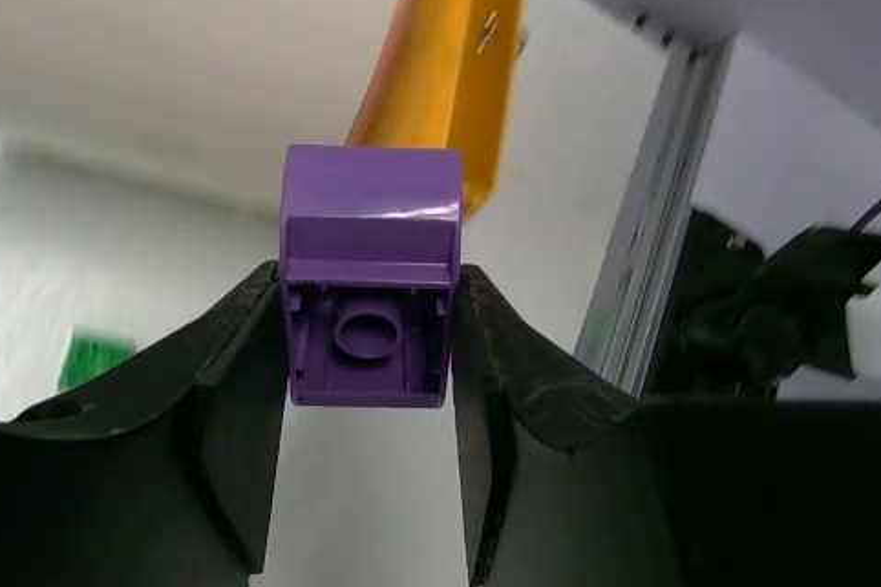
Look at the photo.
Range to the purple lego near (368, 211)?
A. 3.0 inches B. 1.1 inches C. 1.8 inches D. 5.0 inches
D
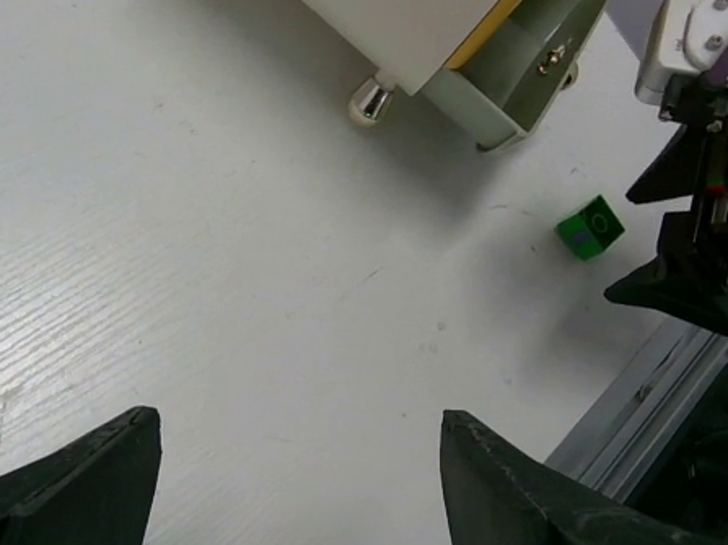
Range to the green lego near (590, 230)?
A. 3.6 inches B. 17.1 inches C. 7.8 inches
B
